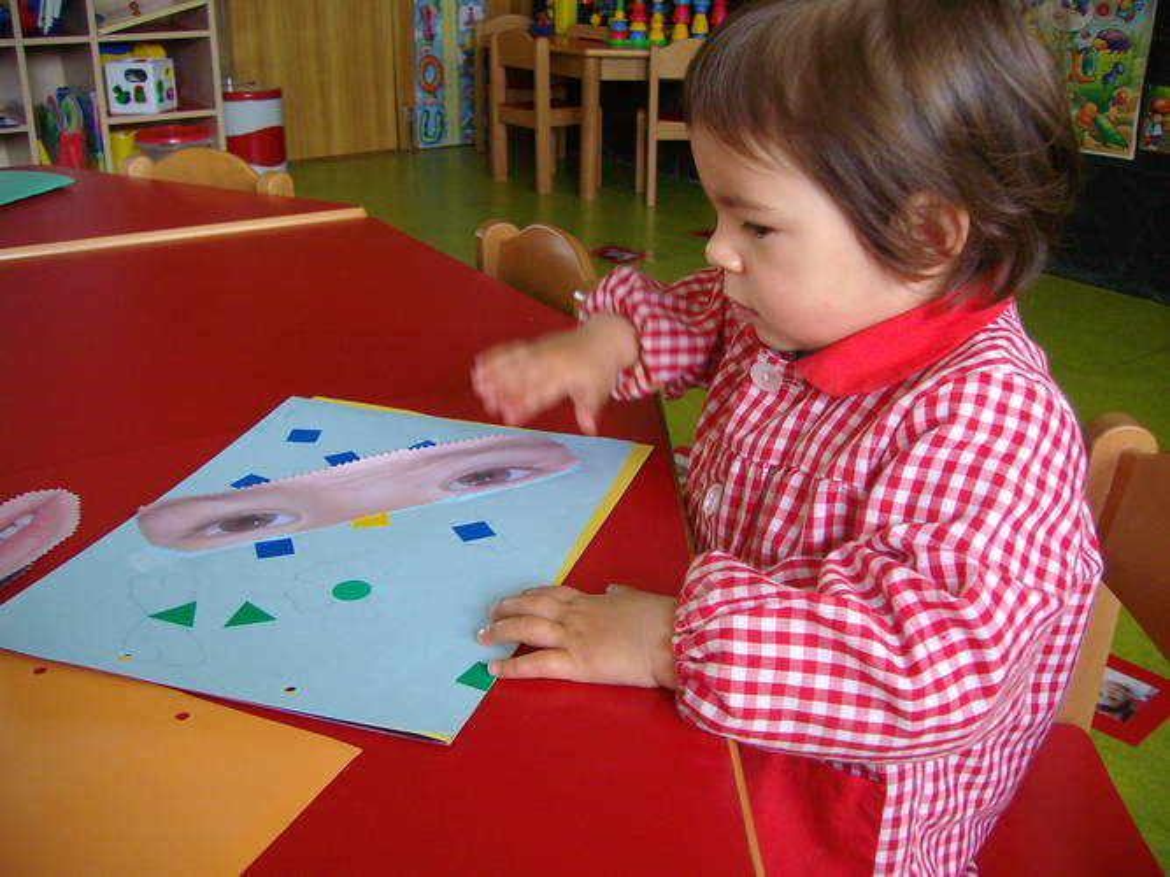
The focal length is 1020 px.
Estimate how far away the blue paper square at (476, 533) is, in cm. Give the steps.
Endpoints: (456, 535), (492, 528)
Real size ≈ 2.3 cm
Apparent size = √((492 - 456)² + (535 - 528)²) = 37 px
Distance = focal length · real size / apparent size = 1020 · 2.3 / 37 = 63.4 cm
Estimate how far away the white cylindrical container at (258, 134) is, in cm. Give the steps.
Endpoints: (258, 86), (258, 172)
Real size ≈ 34.5 cm
Apparent size = 172 - 86 = 86 px
Distance = focal length · real size / apparent size = 1020 · 34.5 / 86 = 409.2 cm
